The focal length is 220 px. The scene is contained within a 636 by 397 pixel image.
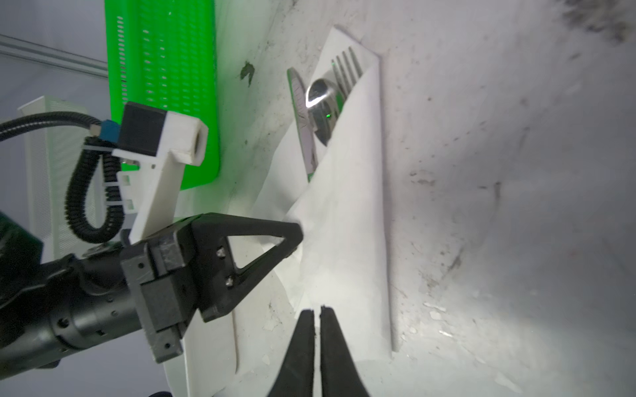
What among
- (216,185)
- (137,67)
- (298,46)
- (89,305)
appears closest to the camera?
(89,305)

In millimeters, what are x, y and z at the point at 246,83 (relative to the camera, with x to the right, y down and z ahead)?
(-78, -116, 255)

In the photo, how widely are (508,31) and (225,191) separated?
30.6cm

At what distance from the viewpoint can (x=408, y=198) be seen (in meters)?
0.13

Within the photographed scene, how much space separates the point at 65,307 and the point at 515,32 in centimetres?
27.0

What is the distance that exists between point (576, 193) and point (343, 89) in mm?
129

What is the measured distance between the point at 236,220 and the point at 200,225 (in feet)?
0.08

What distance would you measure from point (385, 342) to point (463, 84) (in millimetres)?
150

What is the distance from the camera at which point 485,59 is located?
0.339 ft

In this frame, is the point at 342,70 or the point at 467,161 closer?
the point at 467,161

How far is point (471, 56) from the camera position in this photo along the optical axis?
0.11m

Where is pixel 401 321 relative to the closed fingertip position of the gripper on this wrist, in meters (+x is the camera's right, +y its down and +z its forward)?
(0.056, 0.025, 0.044)

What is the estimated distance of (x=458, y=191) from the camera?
0.11m

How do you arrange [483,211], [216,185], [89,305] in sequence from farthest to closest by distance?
[216,185]
[89,305]
[483,211]

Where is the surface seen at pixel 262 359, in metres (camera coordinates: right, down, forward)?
(-0.061, 0.185, 0.263)

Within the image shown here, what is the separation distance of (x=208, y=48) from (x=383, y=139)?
0.28 metres

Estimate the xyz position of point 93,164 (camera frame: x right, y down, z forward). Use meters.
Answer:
(-0.154, -0.018, 0.155)

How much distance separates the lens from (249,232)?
6.62 inches

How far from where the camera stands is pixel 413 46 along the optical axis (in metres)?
0.12

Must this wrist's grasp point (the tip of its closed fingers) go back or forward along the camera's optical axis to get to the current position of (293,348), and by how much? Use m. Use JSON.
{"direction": "back", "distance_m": 0.024}

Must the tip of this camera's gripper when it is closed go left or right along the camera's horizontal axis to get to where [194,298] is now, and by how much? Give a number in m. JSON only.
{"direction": "left", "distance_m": 0.077}

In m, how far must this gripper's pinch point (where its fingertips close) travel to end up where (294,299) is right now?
0.13

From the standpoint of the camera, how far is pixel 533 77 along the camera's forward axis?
0.305 ft

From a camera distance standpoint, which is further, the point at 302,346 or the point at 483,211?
the point at 483,211

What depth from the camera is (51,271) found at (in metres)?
0.14

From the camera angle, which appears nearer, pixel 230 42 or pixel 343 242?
pixel 343 242

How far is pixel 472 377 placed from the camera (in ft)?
0.37
